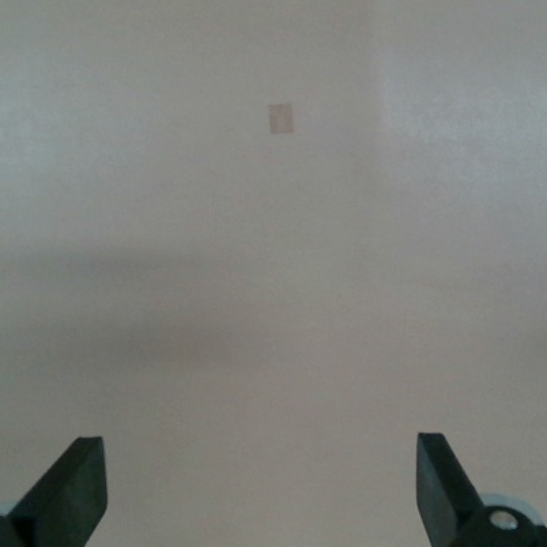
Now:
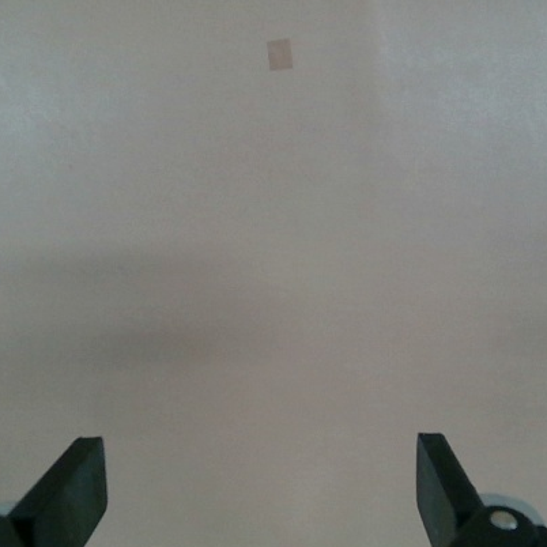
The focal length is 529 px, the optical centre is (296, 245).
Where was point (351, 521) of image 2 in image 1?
out of view
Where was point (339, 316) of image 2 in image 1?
[330, 384]
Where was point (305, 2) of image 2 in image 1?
[309, 67]
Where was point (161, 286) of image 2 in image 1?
[149, 345]
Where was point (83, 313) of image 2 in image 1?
[67, 369]
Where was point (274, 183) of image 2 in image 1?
[269, 246]
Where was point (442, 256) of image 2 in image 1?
[438, 328]
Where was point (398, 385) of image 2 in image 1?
[387, 458]
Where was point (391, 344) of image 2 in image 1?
[382, 416]
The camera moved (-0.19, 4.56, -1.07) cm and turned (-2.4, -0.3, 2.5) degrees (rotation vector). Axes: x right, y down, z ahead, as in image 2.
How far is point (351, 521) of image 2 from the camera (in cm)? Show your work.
Same point in image 1: out of view, so can't triangulate
Depth ~ 62.1 cm
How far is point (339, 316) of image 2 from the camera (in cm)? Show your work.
Same point in image 1: (330, 384)
Lens distortion: small
Corrected for the turn = (330, 384) rotated by (2.4, 0.3, -2.5) degrees = (338, 359)
Disparity in y = 359 - 316 = 43 px
Pixels from centre = 359 - 245 = 114 px
Depth = (focal length * move down - pixels from centre * move ahead) / disparity = (529 * 4.56 - 114 * (-1.07)) / 43 = (2412.24 - (-121.98)) / 43 = 2534.22 / 43 = 58.9 cm
